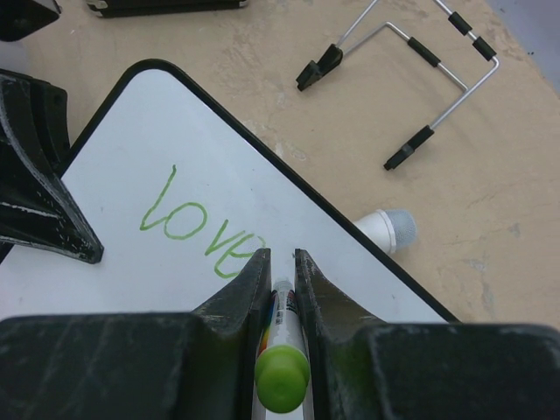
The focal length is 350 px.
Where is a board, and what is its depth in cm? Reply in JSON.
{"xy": [181, 192], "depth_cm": 21.5}
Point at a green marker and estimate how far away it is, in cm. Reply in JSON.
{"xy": [283, 365], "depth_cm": 7.3}
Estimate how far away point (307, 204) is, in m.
0.210
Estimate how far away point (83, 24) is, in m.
0.439
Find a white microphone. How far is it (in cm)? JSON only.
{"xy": [389, 227], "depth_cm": 34.9}
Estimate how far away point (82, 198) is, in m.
0.221
